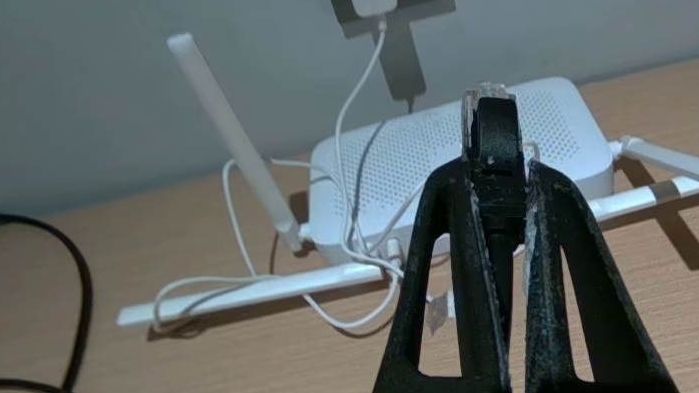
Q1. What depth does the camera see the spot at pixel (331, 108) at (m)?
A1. 0.529 meters

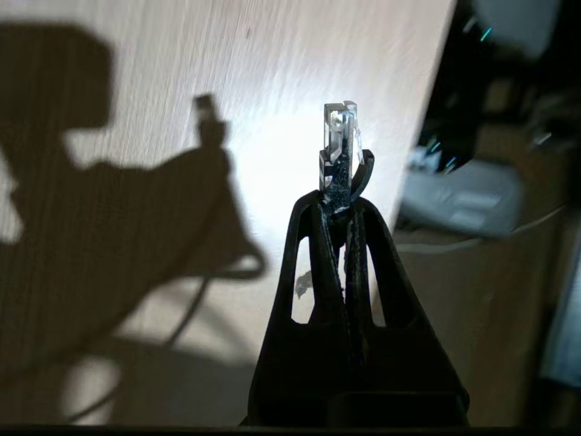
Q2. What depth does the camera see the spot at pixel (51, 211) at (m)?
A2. 0.195 meters

